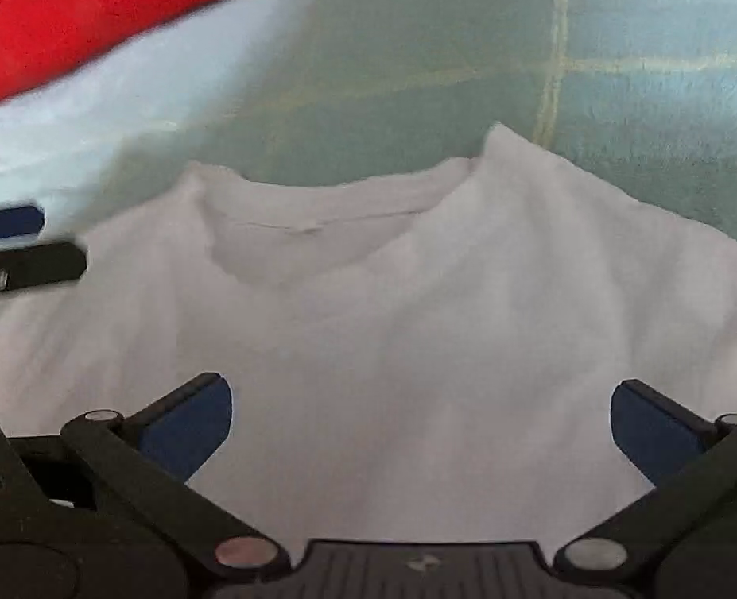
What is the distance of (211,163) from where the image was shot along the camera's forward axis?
1.168ft

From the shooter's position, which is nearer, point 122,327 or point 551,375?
point 551,375

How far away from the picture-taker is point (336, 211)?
0.899 ft

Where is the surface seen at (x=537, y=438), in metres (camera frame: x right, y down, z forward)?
(0.054, 0.046, 0.183)

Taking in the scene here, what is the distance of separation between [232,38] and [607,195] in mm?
351

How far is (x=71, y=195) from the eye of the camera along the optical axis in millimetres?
448

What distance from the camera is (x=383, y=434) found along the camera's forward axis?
0.688 ft

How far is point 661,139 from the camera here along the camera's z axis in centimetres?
21.7

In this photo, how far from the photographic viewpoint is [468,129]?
26.6 centimetres

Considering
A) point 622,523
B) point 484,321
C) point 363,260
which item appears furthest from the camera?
point 363,260

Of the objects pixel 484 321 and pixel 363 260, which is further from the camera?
pixel 363 260

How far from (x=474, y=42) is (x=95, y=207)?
0.971 ft

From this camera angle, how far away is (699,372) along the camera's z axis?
16.8cm

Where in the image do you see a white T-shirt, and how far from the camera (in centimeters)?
(444,319), 22.0 centimeters

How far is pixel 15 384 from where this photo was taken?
34.6 cm

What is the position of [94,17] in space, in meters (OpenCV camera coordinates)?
(-0.321, -0.310, 0.569)

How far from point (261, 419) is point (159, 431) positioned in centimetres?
13.7

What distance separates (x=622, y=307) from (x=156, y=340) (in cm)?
22.3
